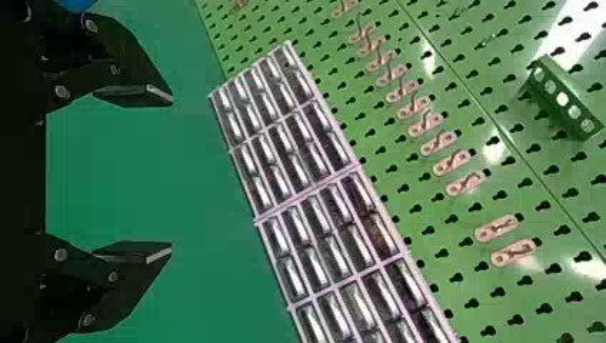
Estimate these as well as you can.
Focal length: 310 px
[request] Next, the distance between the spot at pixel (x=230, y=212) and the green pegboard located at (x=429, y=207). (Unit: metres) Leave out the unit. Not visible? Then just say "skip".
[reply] 0.394
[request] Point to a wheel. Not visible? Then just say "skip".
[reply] skip
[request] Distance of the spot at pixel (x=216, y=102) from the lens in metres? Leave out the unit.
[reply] 0.689
